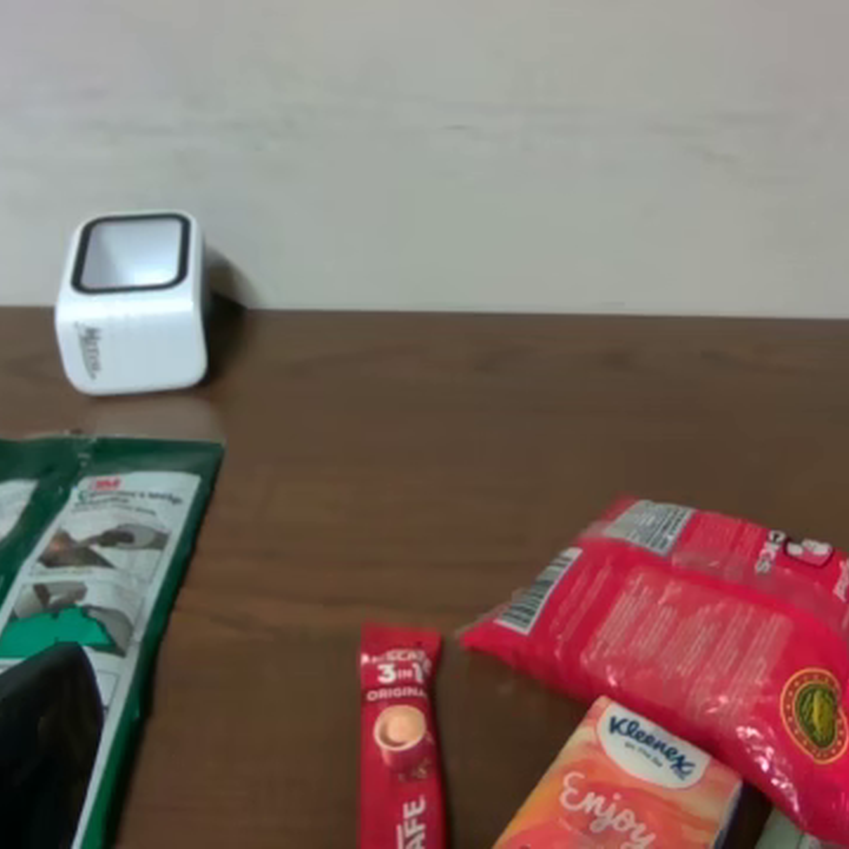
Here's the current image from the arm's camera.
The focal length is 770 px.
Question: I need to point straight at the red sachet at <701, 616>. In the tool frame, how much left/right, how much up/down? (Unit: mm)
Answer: 84 millimetres to the right, 107 millimetres down.

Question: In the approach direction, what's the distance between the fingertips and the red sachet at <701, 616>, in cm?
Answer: 15 centimetres.

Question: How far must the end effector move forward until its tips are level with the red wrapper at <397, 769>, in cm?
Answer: 11 centimetres.

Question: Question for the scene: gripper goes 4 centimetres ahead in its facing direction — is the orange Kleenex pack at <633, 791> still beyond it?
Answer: Yes.

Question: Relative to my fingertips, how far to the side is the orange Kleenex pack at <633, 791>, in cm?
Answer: 5 centimetres to the right.

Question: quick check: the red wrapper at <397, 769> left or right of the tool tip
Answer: Left.

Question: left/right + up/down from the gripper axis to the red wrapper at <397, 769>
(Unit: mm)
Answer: 24 millimetres to the left, 142 millimetres down.

